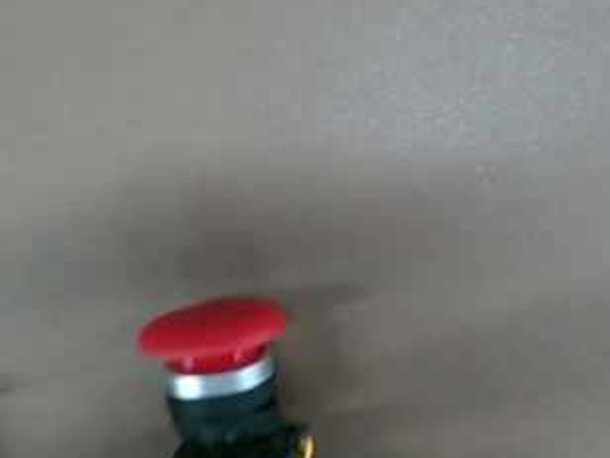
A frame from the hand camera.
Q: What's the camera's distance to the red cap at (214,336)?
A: roughly 20.2 centimeters
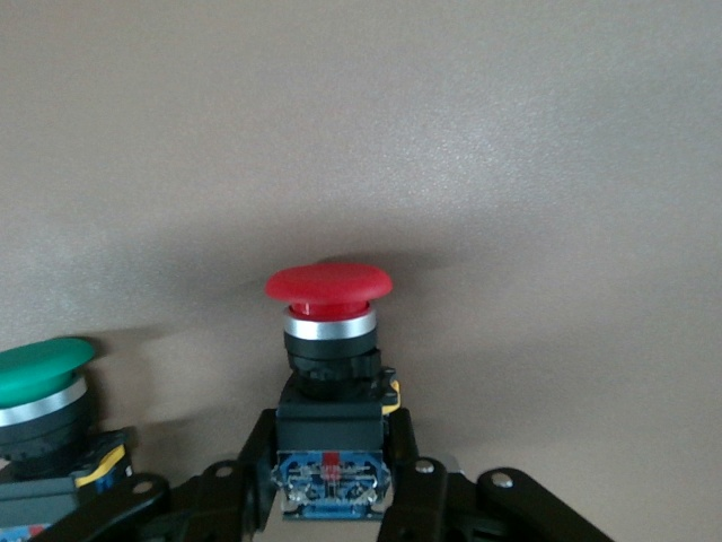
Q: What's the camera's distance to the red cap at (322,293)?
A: roughly 13.3 centimeters
